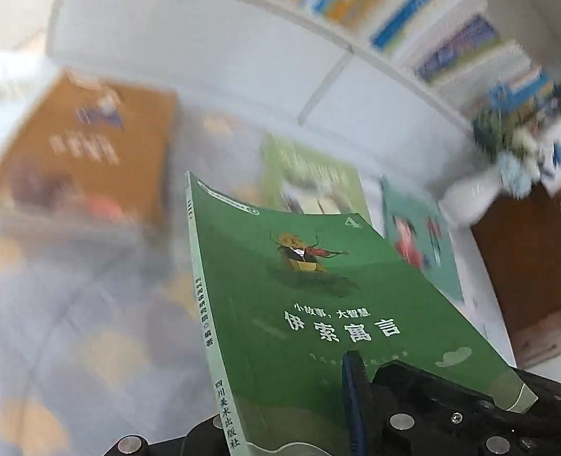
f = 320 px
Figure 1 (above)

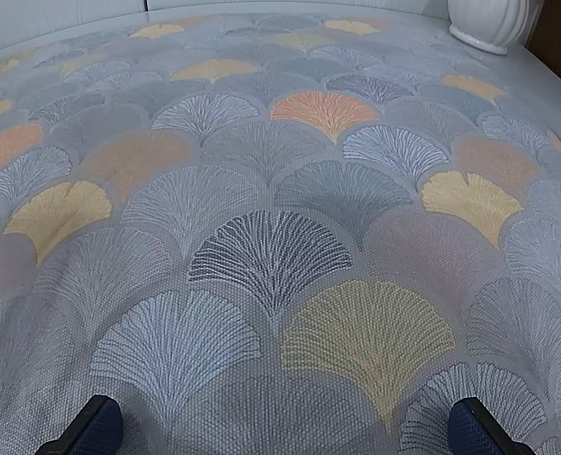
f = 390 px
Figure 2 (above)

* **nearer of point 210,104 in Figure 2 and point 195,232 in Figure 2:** point 195,232 in Figure 2
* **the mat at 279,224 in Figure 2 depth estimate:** 7.2 inches
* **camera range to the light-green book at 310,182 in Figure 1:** 17.4 inches
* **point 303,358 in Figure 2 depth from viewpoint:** 5.3 inches
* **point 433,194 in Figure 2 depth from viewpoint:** 8.0 inches
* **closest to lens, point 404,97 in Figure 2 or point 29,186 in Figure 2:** point 29,186 in Figure 2
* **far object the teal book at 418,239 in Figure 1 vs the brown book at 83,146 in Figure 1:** the teal book
